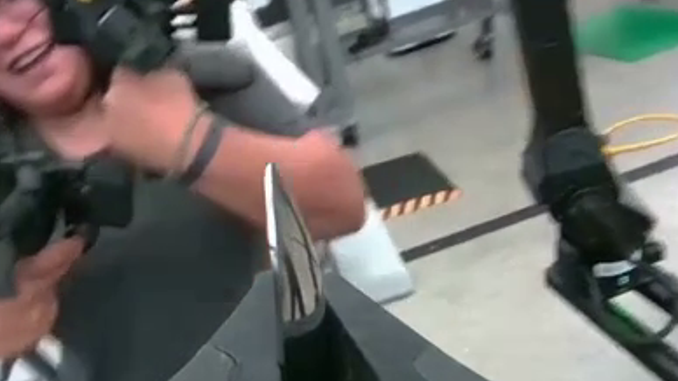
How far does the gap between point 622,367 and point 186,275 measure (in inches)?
51.57

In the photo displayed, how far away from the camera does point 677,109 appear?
8.919 feet

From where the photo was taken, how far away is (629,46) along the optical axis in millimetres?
3454

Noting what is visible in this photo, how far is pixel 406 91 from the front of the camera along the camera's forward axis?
367.2 centimetres

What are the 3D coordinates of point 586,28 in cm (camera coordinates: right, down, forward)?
(155.4, -103.1, 389.8)

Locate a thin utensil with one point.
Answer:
[287, 257]

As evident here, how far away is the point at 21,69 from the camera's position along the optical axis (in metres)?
0.60

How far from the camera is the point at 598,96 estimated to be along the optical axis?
118.13 inches

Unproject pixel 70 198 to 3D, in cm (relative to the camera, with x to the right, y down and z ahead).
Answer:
(-23.1, 0.7, 46.0)

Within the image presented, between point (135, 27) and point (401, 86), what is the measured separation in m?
3.44

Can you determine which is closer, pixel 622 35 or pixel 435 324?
pixel 435 324

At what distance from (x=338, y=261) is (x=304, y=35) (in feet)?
8.23

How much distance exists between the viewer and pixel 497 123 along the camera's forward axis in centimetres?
299.5

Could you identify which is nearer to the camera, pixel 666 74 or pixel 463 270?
pixel 463 270

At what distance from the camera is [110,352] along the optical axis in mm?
624

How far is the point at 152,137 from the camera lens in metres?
0.49

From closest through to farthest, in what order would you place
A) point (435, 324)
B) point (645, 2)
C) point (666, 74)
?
point (435, 324), point (666, 74), point (645, 2)

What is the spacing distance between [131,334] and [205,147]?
264mm
